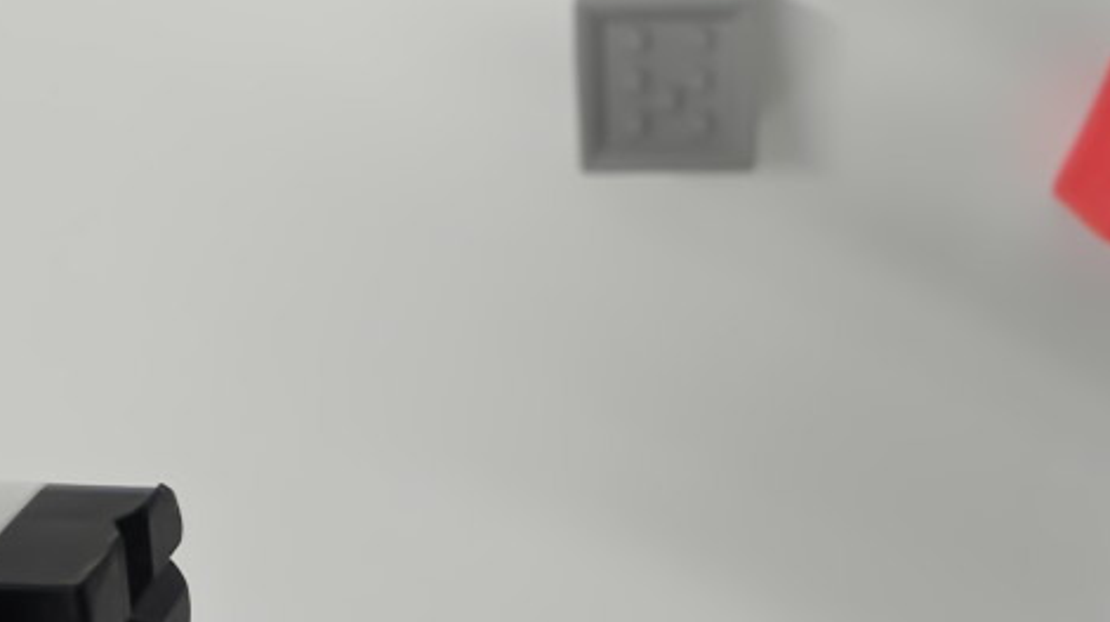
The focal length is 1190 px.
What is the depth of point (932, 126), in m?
0.417
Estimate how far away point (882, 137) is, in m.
0.418
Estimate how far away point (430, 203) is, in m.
0.425
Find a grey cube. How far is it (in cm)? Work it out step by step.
Location: (670, 48)
Edges: (578, 75), (760, 75)
Span in pixels = 760 - 578 = 182 px
Physical span ~ 5.5 cm
Distance = focal length * physical span / span in pixels = 1190 * 5.5 / 182 = 36.0 cm
